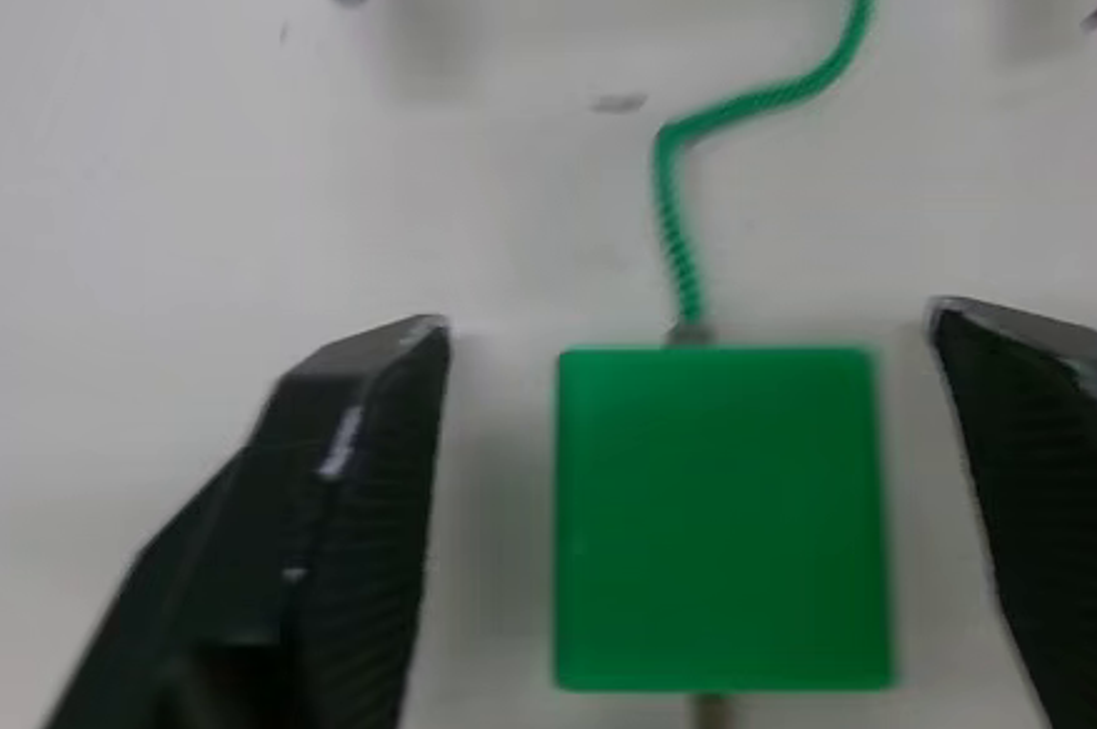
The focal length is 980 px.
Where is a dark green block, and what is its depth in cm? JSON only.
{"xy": [718, 473], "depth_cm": 8.9}
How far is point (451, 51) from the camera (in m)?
0.118
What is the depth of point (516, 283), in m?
0.110
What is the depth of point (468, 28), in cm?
11.9
